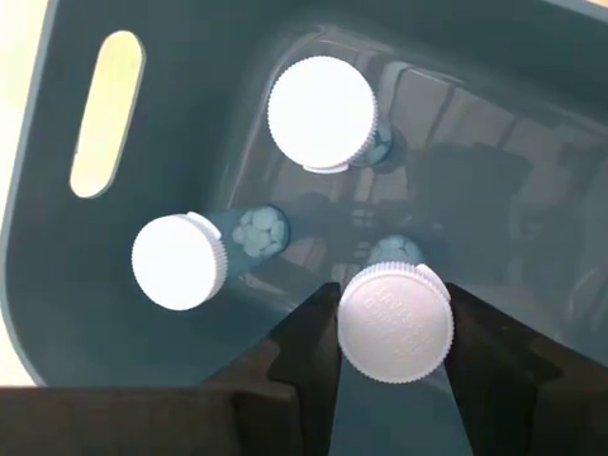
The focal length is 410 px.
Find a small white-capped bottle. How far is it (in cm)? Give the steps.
Pixel: (332, 134)
Opposite edges: (275, 142), (374, 94)
Apparent span = sqrt((374 - 275)**2 + (142 - 94)**2) = 110 px
Actual span ~ 2.6 cm
Distance from the camera = focal length * actual span / apparent span = 410 * 2.6 / 110 = 9.7 cm
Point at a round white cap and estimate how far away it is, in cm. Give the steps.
Pixel: (394, 321)
Opposite edges: (395, 262), (395, 383)
Apparent span = 383 - 262 = 121 px
Actual span ~ 2.7 cm
Distance from the camera = focal length * actual span / apparent span = 410 * 2.7 / 121 = 9.1 cm
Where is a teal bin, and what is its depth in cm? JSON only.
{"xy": [560, 177], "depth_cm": 14.6}
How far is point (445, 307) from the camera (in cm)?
8.9
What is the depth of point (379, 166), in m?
0.157
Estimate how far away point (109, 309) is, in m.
0.125
